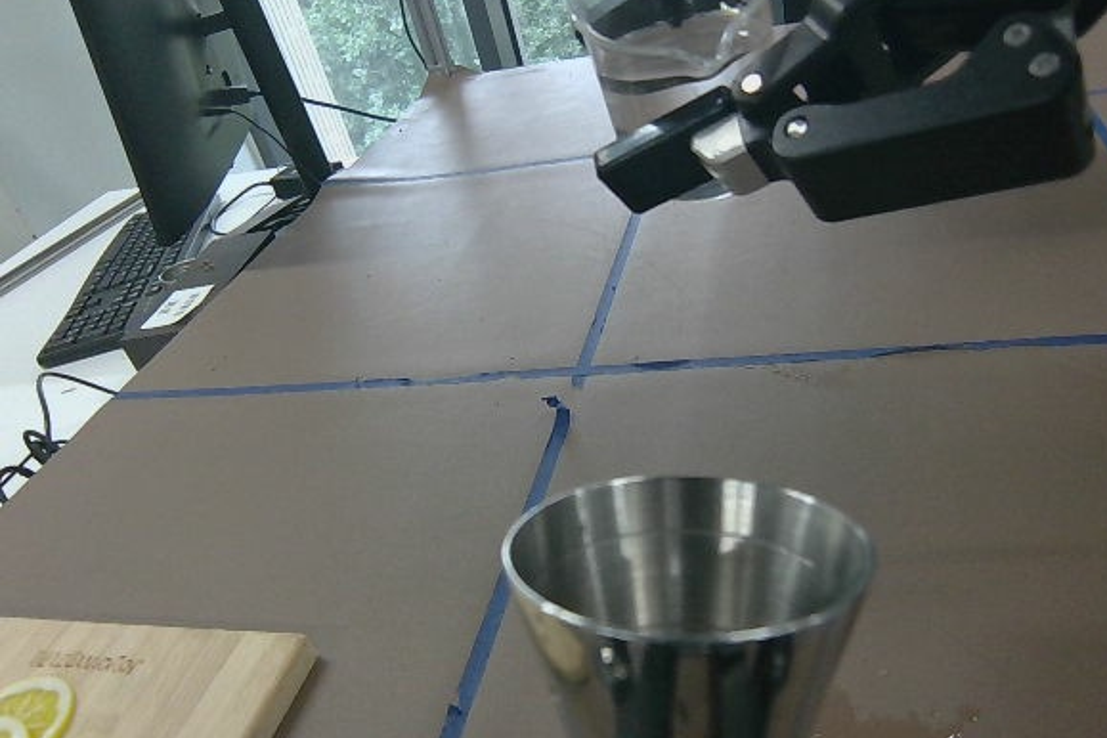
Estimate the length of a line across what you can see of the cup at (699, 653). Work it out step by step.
Actual size ~ 6.8 cm
Edges: (540, 653), (838, 653)
Size in the image = 838 - 540 = 298 px
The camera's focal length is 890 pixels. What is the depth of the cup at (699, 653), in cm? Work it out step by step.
Depth = focal length * actual size / size in the image = 890 * 6.8 / 298 = 20.3 cm
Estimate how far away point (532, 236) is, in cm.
80.8
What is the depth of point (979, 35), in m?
0.23
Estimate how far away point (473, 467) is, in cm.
55.0
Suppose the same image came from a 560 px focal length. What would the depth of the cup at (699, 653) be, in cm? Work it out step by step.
Depth = focal length * actual size / size in the image = 560 * 6.8 / 298 = 12.8 cm
